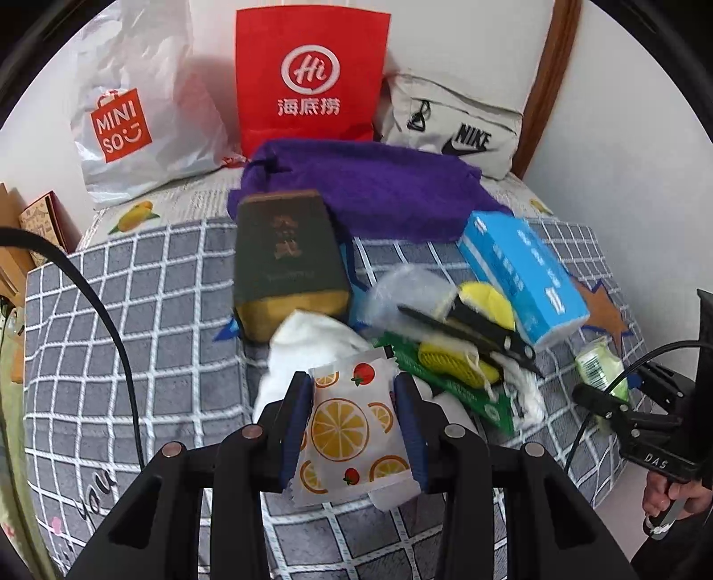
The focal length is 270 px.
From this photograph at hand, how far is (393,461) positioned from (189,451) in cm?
7.5

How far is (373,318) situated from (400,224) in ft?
0.409

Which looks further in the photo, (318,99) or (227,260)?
(318,99)

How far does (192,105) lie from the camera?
243mm

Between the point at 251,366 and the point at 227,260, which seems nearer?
the point at 251,366

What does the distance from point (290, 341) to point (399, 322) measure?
0.084 m

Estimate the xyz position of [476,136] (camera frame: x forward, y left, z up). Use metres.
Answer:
(0.400, -0.234, 0.326)

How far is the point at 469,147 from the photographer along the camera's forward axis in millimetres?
411

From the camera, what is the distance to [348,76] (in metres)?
0.301

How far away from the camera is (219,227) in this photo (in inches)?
10.20

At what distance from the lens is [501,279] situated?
0.244m

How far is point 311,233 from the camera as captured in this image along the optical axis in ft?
0.648

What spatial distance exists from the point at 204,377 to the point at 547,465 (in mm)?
208

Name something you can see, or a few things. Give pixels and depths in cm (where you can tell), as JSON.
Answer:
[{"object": "green wrapper", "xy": [455, 384], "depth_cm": 17.9}, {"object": "white citrus-print packet", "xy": [350, 428], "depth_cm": 10.2}, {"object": "white Miniso bag", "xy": [143, 112]}, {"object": "dark book-like box", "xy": [288, 259], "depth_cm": 17.8}, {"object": "red paper bag", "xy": [312, 76], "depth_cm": 29.2}, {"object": "purple cloth", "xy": [370, 183], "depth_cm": 35.9}]

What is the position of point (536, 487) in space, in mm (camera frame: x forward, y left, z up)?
(46, -46, -45)

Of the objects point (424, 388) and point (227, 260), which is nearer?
point (424, 388)

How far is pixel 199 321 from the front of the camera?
20.6 cm

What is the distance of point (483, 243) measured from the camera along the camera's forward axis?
0.861ft
